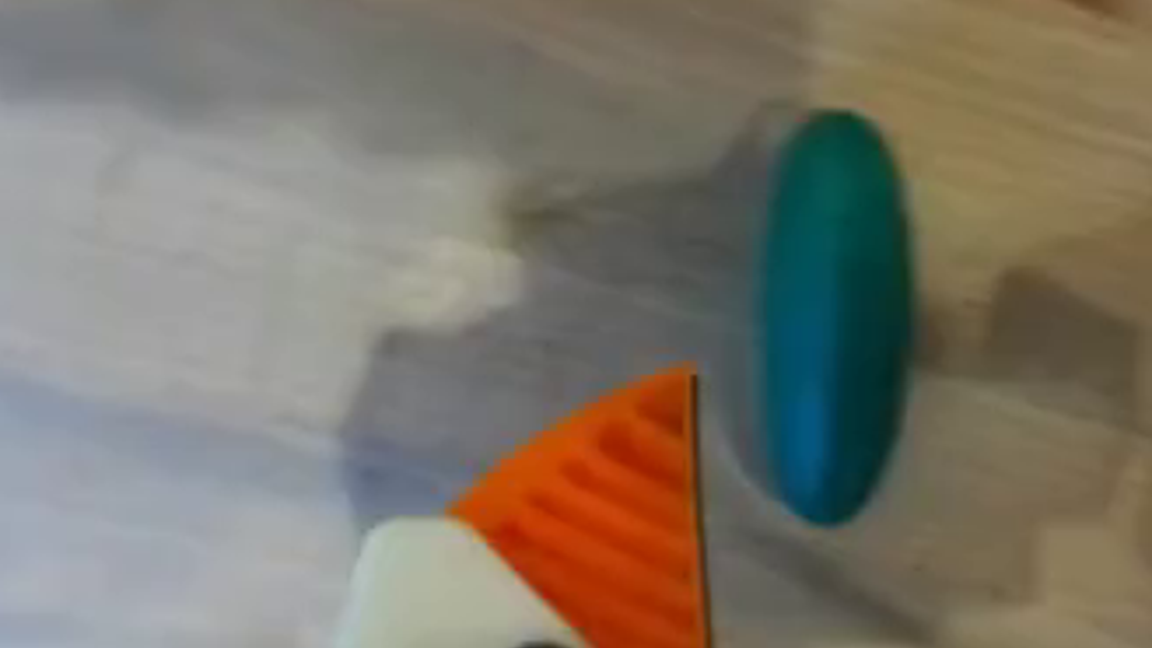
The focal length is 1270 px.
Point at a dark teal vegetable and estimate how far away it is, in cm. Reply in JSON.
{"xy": [838, 243], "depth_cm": 26.3}
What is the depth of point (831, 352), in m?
0.27
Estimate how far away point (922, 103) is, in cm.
29.1
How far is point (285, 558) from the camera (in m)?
0.27
